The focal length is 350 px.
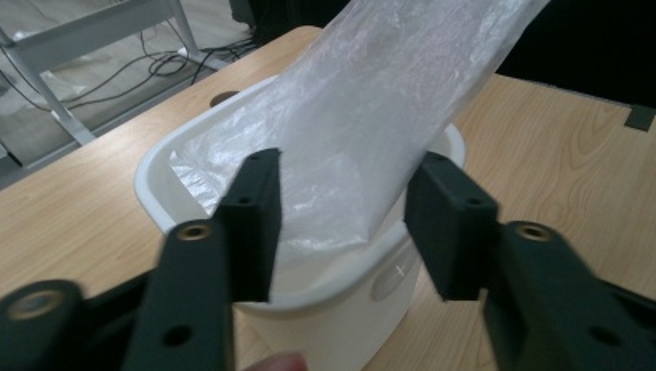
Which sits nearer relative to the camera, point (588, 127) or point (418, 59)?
point (418, 59)

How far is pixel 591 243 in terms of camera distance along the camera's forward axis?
0.925 feet

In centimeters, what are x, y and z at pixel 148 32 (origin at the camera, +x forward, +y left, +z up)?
(227.5, 119.3, 101.2)

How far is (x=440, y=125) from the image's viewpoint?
0.101 meters

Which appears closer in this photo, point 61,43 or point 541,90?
point 541,90

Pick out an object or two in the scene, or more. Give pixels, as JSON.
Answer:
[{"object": "bin", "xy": [338, 307]}]

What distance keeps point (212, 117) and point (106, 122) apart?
5.775ft

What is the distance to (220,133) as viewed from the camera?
0.572 ft

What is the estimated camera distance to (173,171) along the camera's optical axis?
0.172 metres

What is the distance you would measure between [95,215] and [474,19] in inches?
15.48

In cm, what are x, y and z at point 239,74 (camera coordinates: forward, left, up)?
(53.9, 13.9, 17.3)

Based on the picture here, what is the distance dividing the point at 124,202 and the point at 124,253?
71mm

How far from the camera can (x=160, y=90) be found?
1779 mm

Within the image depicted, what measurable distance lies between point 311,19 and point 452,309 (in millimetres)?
1534

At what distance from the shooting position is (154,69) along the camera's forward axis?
6.341 feet

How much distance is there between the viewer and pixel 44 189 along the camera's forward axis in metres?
0.395

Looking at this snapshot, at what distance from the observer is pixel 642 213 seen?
298 mm

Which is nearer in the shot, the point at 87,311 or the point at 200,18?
the point at 87,311
